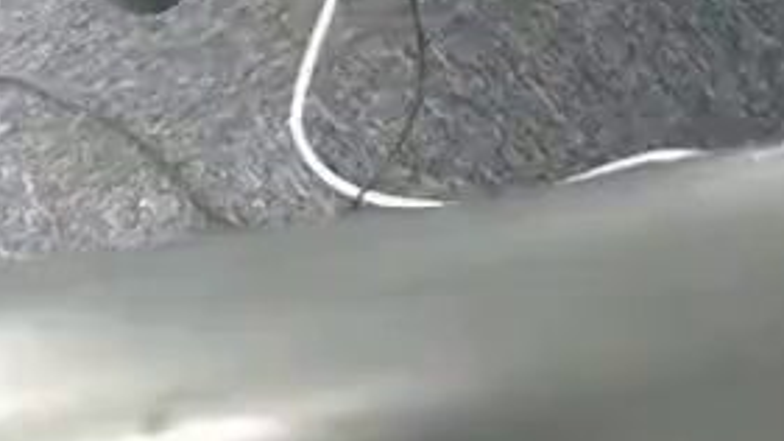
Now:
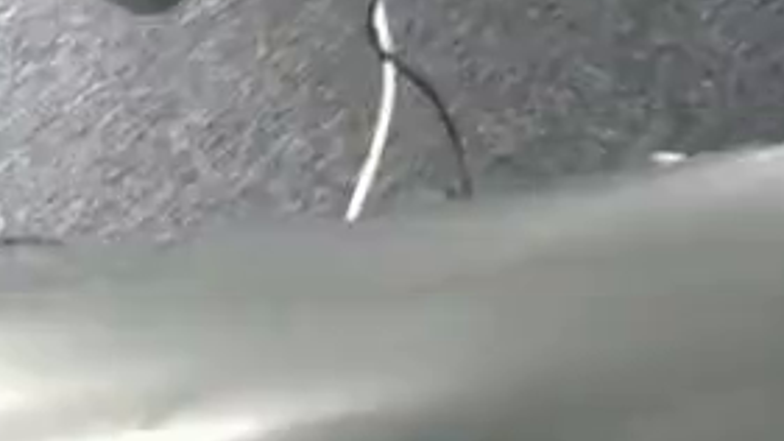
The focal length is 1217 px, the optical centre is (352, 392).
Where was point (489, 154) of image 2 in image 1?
[448, 14]
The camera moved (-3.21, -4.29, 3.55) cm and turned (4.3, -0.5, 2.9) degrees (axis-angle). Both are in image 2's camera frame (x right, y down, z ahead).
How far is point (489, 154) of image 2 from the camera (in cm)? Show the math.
In image 1: (448, 14)
Lens distortion: small
With the camera's turn undone = (448, 14) rotated by (-4.3, 0.5, -2.9) degrees = (440, 107)
Shift in x = 440 − 489 = -49 px
Pixels from centre = 440 − 352 = 88 px
Depth = (focal length × move right − pixels from centre × move ahead) ÷ shift = (1217 × (-3.21) − 88 × 3.55) ÷ (-49) = (-3906.57 − 312.4) ÷ (-49) = -4218.97 ÷ (-49) = 86.1 cm
